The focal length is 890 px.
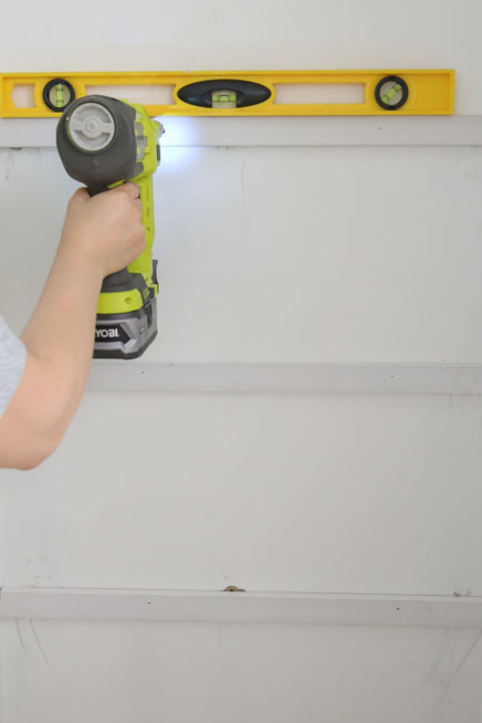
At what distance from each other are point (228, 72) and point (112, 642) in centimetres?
116

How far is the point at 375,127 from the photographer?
1.70 metres

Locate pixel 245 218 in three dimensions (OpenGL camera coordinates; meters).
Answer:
(0.01, 0.28, -1.74)

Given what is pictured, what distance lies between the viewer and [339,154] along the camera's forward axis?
172 centimetres

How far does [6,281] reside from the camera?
177 cm

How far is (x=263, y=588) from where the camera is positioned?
1.80m

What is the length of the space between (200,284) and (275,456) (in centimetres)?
37

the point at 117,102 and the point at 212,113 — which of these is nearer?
the point at 117,102

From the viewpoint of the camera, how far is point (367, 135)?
1.70 metres

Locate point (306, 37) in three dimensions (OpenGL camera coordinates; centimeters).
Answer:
(12, 61, -171)

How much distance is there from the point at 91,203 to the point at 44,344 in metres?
0.34

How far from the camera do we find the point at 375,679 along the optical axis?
5.90 feet

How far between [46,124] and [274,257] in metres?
0.50

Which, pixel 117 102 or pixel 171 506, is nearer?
pixel 117 102

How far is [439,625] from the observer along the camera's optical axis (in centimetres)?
176

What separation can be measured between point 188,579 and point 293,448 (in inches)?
13.8

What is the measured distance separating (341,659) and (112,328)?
36.1 inches

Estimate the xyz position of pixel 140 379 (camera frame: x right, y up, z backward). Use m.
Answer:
(-0.20, -0.04, -1.76)

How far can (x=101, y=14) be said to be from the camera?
1714 millimetres

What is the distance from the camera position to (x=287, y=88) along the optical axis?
5.64ft
